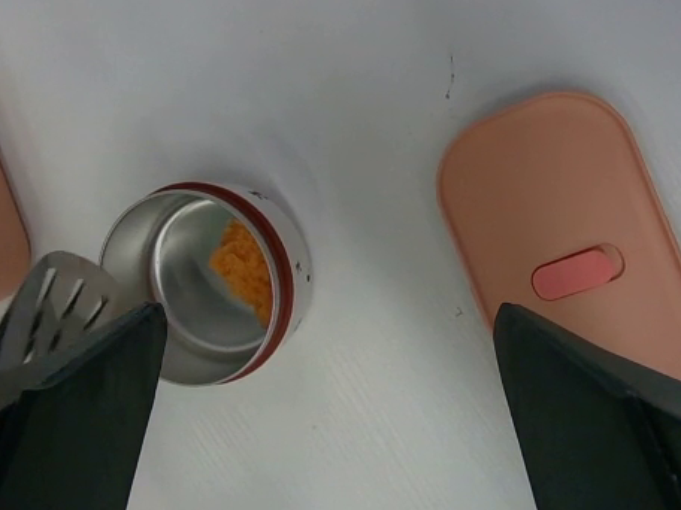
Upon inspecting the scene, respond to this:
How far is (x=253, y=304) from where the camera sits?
33.2 cm

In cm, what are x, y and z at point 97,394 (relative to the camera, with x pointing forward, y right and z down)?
(10.9, -4.5, 2.6)

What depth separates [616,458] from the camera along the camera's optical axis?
0.089 metres

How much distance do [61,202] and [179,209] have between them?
9.9cm

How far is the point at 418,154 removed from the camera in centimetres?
32.6

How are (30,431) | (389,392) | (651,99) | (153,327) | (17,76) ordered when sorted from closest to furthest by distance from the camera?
(30,431)
(153,327)
(651,99)
(389,392)
(17,76)

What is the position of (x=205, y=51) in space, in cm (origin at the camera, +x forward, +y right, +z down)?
(35.1, -8.2, -12.4)

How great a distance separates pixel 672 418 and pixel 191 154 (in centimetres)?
32.8

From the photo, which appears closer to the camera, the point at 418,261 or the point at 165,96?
the point at 418,261

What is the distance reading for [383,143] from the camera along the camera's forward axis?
0.331 metres

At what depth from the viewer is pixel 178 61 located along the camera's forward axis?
35.7 centimetres

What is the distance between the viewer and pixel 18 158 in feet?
1.309

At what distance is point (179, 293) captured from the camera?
1.220 feet

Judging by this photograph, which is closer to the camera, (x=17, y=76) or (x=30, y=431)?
(x=30, y=431)

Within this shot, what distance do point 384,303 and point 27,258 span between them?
251 mm

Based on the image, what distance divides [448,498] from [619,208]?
0.194 metres

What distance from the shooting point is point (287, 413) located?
1.220 ft

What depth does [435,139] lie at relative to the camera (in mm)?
322

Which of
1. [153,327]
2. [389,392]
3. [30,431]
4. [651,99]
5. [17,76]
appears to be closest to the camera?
[30,431]

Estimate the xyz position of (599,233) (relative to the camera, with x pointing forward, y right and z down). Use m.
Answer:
(0.301, 0.133, -0.011)

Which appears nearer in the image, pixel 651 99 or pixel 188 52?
pixel 651 99

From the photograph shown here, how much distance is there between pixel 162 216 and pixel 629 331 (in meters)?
0.272

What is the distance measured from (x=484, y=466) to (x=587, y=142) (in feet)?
0.625
